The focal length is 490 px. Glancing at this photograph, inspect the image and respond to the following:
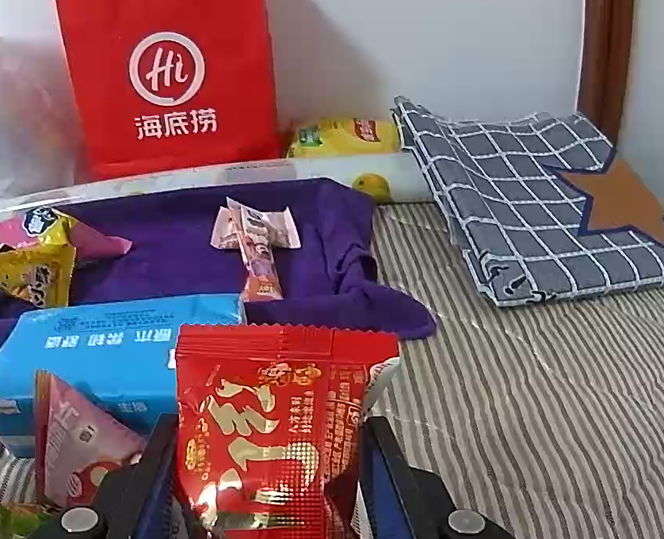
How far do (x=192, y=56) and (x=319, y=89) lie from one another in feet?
0.65

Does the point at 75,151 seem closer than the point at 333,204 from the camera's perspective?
No

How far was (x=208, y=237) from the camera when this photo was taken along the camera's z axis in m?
0.46

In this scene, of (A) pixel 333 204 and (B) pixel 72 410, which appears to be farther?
(A) pixel 333 204

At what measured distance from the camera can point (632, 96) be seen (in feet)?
1.86

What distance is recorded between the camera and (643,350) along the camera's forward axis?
1.078 feet

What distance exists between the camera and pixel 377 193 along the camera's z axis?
0.51 metres

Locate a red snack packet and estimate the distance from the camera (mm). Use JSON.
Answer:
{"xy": [280, 446], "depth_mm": 95}

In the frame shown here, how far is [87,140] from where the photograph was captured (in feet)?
1.68

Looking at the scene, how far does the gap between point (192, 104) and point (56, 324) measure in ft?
1.05

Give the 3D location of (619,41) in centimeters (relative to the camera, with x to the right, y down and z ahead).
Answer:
(41.1, -32.3, 54.5)

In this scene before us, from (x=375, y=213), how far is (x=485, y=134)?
174mm

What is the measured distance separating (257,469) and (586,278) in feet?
1.19

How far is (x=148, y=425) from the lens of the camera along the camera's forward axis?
0.772ft

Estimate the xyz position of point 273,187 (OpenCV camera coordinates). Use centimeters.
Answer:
(-5.8, -8.4, 48.7)

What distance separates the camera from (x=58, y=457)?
193 mm

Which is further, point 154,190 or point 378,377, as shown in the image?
point 154,190

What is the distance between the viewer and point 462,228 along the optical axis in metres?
0.41
